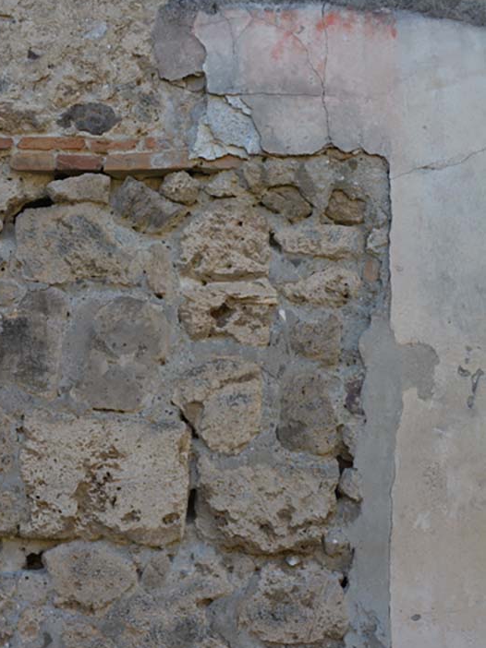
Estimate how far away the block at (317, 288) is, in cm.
237.5
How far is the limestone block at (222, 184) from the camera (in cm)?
236.0
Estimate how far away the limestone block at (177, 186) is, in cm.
251.1
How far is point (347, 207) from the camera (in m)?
2.446
